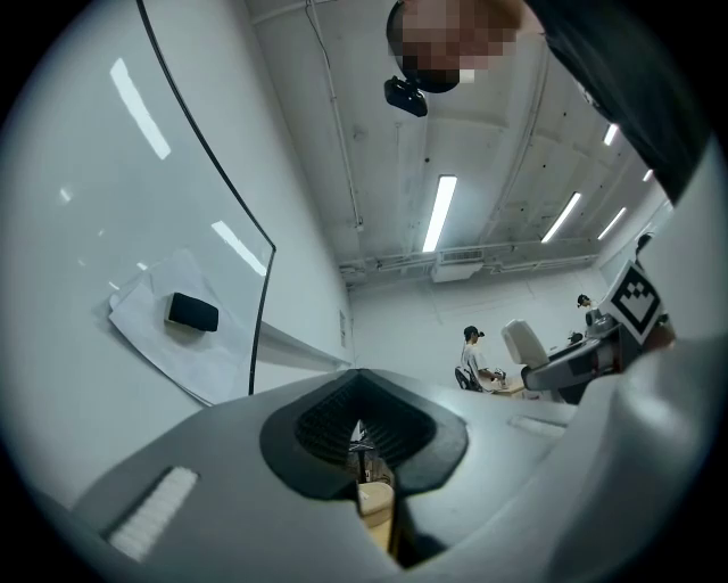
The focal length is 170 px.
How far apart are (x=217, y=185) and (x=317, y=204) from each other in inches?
74.68

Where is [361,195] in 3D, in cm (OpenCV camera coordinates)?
(-3.5, -128.8, 215.7)

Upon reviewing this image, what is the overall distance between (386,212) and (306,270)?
5.297ft

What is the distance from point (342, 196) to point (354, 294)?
2.081 metres

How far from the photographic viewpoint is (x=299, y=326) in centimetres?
114.5

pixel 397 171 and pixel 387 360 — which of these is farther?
pixel 387 360

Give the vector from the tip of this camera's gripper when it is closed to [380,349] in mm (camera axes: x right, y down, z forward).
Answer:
(302, 1040, 2973)

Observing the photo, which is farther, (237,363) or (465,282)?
(465,282)

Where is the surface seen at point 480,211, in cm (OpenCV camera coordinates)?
(198.2, -134.1, 244.1)

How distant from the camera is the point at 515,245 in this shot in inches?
116.77

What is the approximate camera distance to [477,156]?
168.5 cm

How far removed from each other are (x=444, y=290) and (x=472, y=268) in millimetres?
764

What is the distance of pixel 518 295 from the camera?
319.5 cm

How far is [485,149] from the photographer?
1590 mm

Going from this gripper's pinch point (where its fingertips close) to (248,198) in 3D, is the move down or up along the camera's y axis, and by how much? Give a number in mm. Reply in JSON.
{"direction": "up", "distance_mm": 515}

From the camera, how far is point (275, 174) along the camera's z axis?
1017 millimetres

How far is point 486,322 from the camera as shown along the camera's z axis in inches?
120.32

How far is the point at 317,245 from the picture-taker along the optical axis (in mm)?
1956

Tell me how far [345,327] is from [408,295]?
5.050 feet

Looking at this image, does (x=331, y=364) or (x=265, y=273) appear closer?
(x=265, y=273)

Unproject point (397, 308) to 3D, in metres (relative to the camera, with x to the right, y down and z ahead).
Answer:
(0.683, 0.362, 3.422)

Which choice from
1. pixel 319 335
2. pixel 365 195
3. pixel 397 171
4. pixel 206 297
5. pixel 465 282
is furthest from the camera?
pixel 465 282

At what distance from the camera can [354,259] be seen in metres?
3.030

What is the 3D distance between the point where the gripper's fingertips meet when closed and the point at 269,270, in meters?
0.634

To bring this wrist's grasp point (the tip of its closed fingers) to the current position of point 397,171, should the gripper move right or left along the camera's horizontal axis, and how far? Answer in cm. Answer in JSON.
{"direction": "right", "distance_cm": 42.1}

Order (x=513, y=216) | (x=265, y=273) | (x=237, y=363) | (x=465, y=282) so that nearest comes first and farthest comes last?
(x=237, y=363) < (x=265, y=273) < (x=513, y=216) < (x=465, y=282)

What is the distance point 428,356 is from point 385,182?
292.5 centimetres
